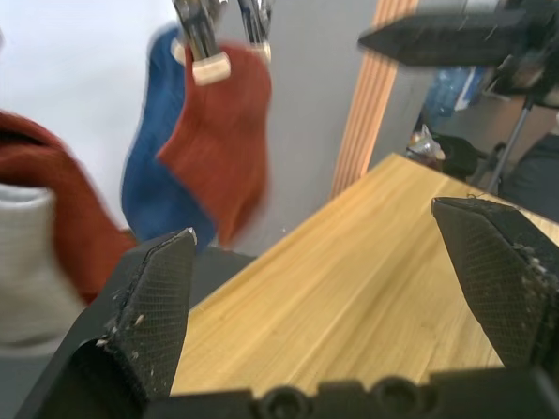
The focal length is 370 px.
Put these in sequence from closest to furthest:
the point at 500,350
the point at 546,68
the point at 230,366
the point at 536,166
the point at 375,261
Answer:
the point at 500,350, the point at 546,68, the point at 230,366, the point at 375,261, the point at 536,166

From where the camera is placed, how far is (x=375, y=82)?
0.440 meters

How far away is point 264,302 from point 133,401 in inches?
11.83

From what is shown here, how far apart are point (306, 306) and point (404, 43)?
0.875 ft

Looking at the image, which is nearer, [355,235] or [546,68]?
[546,68]

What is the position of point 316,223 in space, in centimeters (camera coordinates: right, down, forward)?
(4.9, 1.7, 47.6)

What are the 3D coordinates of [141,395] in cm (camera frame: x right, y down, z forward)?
(-2.5, 3.4, 6.9)

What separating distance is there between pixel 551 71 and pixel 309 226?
0.316 meters

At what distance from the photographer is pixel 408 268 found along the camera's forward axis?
17.37 inches

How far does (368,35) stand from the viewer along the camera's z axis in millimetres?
182

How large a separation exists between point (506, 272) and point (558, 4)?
0.543 feet

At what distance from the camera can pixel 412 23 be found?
0.166 meters

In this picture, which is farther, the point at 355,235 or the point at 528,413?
the point at 355,235

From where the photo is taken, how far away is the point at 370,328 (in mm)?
365

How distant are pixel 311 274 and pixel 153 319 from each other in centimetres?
33.9

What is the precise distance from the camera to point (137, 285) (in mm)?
72

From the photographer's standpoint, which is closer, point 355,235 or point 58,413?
point 58,413

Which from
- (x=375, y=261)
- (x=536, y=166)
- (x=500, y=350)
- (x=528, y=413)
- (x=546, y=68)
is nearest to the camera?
(x=528, y=413)

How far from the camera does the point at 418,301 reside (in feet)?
1.320

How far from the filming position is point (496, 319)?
7.7cm

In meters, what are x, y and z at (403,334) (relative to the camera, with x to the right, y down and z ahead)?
(0.124, 0.123, 0.366)

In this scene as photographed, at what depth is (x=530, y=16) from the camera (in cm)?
16.9
